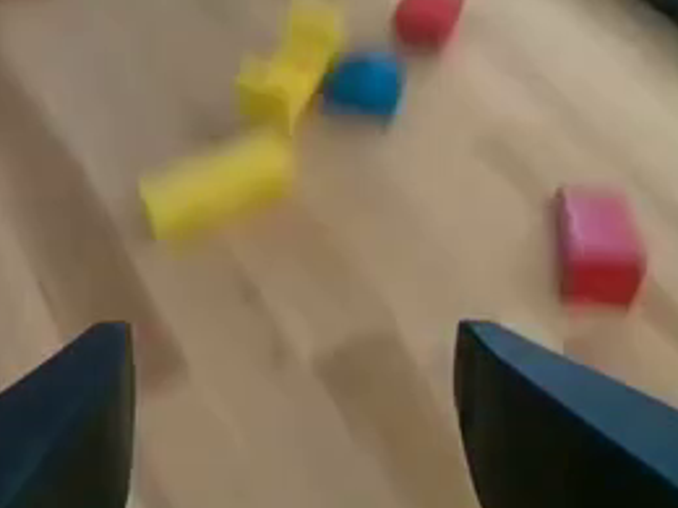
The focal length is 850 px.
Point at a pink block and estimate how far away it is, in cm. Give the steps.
Location: (601, 243)
Edges: (559, 247), (642, 247)
Size in the image = 642 − 559 = 83 px
Actual size ≈ 3.3 cm
Distance from the camera = focal length × actual size ÷ size in the image = 850 × 3.3 ÷ 83 = 33.8 cm
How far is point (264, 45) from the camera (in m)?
0.47
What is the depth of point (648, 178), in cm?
40.1
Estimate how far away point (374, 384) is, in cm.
34.5
